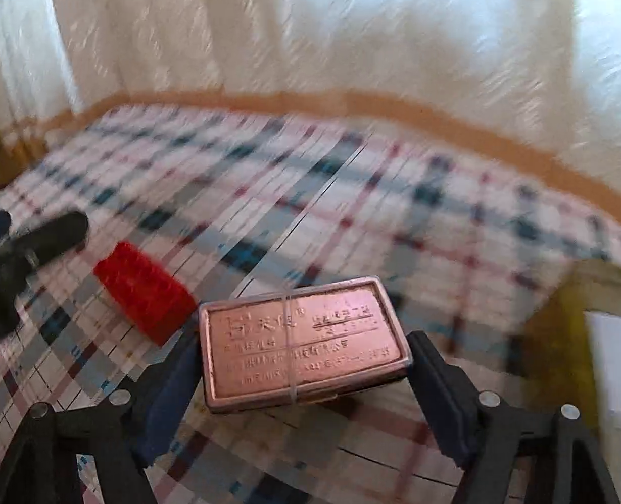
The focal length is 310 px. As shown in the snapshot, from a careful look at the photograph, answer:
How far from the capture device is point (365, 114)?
29.6cm

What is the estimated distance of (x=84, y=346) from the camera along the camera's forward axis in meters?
0.14

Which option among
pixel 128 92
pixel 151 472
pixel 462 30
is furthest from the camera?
pixel 128 92

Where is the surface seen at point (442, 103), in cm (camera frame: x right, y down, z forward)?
(12.4, -13.8, 24.8)

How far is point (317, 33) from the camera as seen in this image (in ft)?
0.79

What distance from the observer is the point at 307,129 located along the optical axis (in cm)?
29.6

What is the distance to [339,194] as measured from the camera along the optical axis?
222 millimetres

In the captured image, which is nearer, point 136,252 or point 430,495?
point 430,495

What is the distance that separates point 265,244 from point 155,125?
0.28m

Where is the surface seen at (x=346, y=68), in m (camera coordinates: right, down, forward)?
(0.037, -0.183, 0.270)

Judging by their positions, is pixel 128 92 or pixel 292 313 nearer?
pixel 292 313

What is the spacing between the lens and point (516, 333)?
140 mm

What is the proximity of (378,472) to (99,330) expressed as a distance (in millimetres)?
163

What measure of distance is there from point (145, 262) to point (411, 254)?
0.501ft

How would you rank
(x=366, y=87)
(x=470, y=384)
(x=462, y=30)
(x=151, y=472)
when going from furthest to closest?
(x=366, y=87), (x=462, y=30), (x=151, y=472), (x=470, y=384)

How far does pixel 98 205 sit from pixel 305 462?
0.26m

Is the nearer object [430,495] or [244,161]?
[430,495]

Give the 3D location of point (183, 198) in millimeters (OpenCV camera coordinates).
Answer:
(-99, -43, 228)

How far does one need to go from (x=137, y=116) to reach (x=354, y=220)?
38.6 centimetres

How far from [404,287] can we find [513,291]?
0.07 meters

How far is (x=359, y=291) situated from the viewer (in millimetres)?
117

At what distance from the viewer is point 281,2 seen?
0.22m

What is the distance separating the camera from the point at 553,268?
16.8 centimetres
